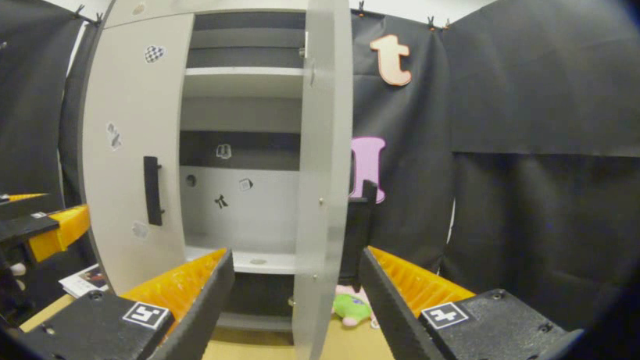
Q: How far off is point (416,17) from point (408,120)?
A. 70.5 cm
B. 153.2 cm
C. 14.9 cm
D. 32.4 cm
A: A
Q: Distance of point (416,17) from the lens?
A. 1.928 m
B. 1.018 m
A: B
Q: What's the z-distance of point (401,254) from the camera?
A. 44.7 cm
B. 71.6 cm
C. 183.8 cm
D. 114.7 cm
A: D
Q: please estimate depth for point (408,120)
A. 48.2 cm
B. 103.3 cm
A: B
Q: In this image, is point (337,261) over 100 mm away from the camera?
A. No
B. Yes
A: B
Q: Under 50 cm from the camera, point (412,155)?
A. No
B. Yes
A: A
